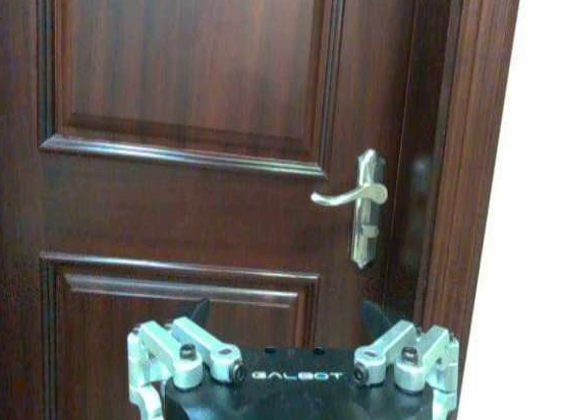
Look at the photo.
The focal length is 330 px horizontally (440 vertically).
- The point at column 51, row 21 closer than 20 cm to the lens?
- no
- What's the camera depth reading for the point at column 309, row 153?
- 45.7 cm
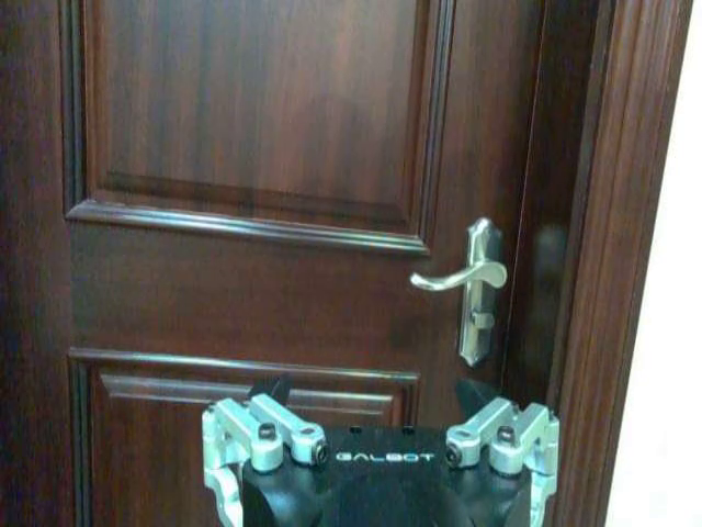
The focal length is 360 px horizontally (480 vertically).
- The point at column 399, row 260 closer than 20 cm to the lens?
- no
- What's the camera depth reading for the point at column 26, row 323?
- 37.6 cm
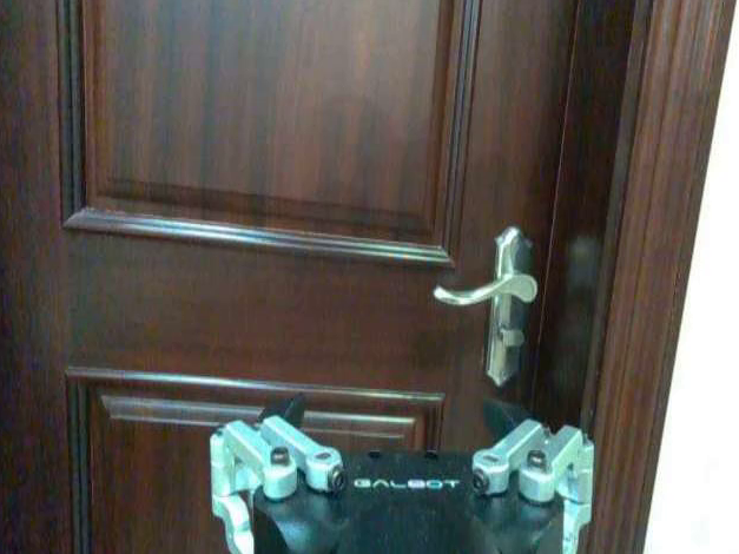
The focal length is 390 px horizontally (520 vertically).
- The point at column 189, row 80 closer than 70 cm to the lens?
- yes
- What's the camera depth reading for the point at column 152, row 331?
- 38.7 cm
